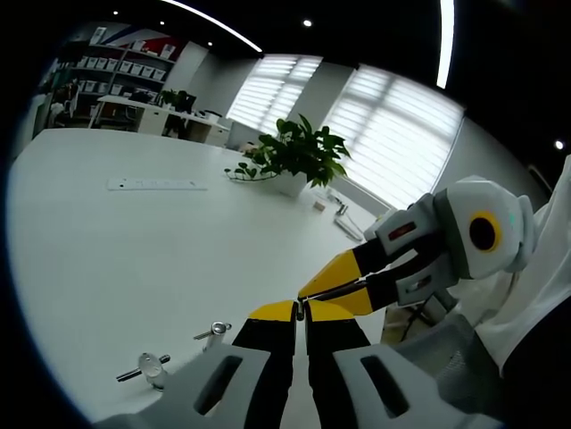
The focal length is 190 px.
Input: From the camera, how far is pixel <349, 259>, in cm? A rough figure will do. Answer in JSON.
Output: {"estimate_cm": 12}
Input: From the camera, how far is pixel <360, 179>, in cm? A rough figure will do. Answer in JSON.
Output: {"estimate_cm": 227}
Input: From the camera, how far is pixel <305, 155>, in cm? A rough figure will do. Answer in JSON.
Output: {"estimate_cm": 74}
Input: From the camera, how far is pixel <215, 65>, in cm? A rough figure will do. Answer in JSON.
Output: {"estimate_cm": 358}
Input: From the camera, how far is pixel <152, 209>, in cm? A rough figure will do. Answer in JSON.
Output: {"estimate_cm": 29}
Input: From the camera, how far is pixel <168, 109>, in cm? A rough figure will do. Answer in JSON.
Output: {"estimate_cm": 212}
